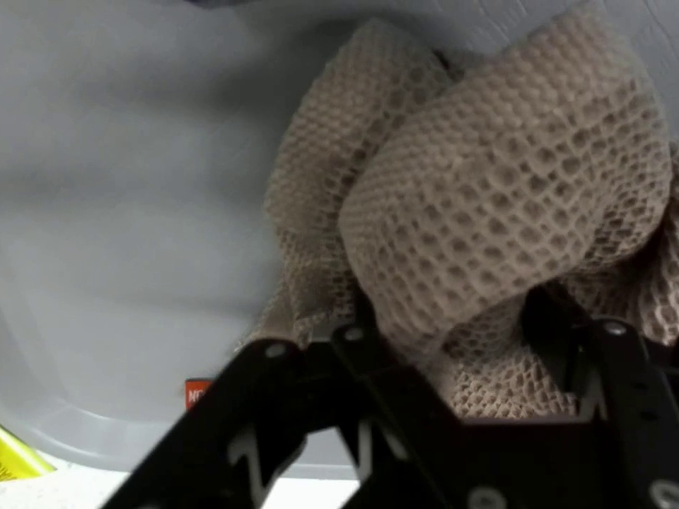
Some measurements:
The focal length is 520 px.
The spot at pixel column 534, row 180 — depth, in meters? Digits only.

0.109

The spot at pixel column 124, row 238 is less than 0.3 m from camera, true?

yep

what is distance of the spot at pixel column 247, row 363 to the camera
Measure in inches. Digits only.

4.5

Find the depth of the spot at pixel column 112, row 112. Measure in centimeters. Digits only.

16.6

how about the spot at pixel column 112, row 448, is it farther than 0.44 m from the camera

nope

